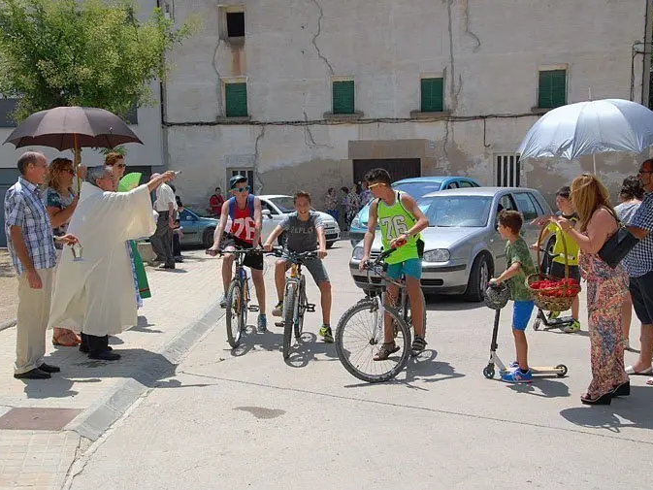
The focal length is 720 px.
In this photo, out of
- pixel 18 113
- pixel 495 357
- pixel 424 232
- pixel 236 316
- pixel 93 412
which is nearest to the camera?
pixel 93 412

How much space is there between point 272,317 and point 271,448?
4.84m

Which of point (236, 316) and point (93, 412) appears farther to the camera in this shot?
point (236, 316)

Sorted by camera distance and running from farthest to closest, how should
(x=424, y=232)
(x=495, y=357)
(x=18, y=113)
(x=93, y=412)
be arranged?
(x=18, y=113) > (x=424, y=232) > (x=495, y=357) > (x=93, y=412)

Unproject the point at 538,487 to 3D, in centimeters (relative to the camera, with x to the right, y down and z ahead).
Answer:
(120, 137, 408)

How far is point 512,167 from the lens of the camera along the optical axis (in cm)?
2550

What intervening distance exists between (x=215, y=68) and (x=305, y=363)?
21.8 metres

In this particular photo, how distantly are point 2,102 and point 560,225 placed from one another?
26.4 meters

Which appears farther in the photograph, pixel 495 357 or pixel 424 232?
pixel 424 232

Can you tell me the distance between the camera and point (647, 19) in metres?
23.7

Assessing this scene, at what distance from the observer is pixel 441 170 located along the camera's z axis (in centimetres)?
2589

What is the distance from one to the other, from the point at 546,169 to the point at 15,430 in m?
22.7

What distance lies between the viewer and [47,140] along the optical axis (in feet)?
29.3

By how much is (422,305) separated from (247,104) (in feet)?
70.4

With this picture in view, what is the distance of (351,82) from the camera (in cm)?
2630

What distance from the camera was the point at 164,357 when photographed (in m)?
7.33

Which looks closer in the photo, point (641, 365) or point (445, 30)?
point (641, 365)

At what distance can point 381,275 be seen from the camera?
6.69 meters

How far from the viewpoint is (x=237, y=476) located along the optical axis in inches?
171

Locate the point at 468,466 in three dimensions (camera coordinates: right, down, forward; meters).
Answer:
(0.87, 1.36, 4.42)

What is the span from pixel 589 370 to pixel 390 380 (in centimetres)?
189

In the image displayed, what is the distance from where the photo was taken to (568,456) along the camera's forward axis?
4541 millimetres

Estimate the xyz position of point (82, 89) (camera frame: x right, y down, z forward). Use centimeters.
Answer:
(-581, -370, 1740)
